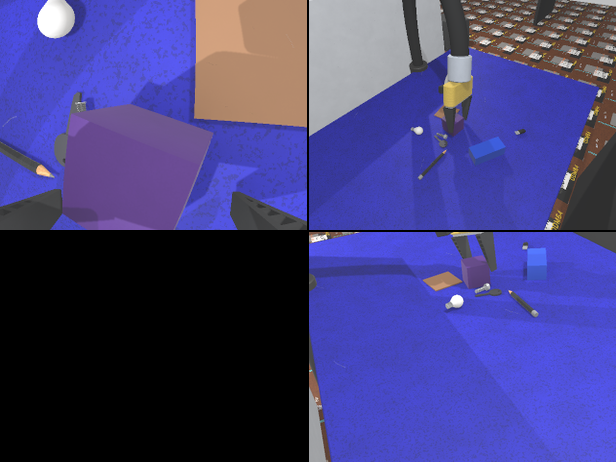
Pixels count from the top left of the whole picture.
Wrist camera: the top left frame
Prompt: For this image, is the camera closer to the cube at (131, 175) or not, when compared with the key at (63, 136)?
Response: Yep

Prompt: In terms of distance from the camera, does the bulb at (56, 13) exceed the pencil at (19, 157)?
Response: Nope

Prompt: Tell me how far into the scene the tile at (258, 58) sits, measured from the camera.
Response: 0.10 metres

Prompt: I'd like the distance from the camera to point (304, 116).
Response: 0.09 metres

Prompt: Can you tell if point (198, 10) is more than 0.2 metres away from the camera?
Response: Nope

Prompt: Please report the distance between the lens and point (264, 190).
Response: 0.10 metres

